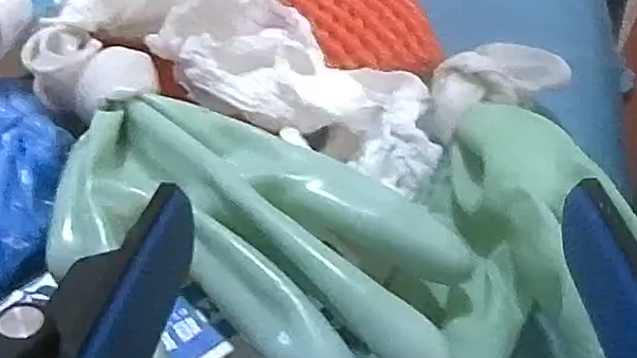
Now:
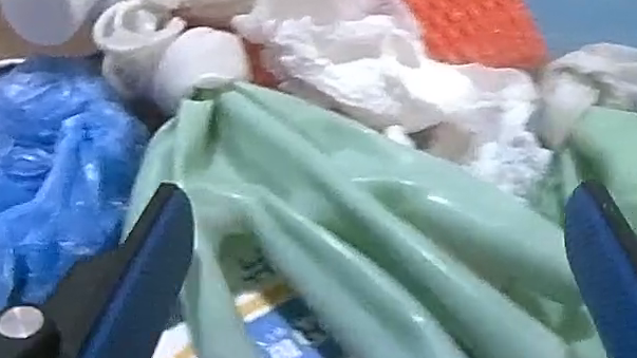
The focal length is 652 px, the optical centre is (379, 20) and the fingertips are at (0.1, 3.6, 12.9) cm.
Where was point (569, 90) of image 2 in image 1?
[456, 88]
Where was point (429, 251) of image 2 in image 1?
[303, 238]
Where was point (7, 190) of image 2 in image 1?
out of view
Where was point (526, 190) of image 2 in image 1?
[417, 183]
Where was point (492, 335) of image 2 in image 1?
[363, 314]
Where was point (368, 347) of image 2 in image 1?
[252, 325]
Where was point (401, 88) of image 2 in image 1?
[294, 94]
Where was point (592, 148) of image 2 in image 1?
[473, 141]
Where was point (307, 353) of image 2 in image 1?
[206, 330]
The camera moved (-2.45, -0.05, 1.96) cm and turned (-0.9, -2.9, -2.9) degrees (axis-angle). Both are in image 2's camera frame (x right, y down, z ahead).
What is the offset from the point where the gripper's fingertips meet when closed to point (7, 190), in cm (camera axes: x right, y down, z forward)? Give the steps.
Match in image 1: out of view, so can't triangulate
Depth: about 15.8 cm
Right of the camera: about -10.5 cm
Down from the camera: about 4.8 cm
From the fingertips = (right, down, depth) - fingertips = (-10.5, 4.8, 15.8) - (0.1, 3.6, 12.9) = (-10.6, 1.2, 2.9) cm
If I closed now, would that point be between the fingertips? no
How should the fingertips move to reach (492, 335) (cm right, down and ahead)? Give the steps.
Match in image 1: (363, 314)
Lens distortion: too large to triangulate
Depth: about 11.9 cm
Right of the camera: about 2.3 cm
Down from the camera: about 6.4 cm
From the fingertips = (right, down, depth) - fingertips = (2.3, 6.4, 11.9) - (0.1, 3.6, 12.9) = (2.2, 2.8, -1.0) cm
If I closed now, would that point be between the fingertips? no
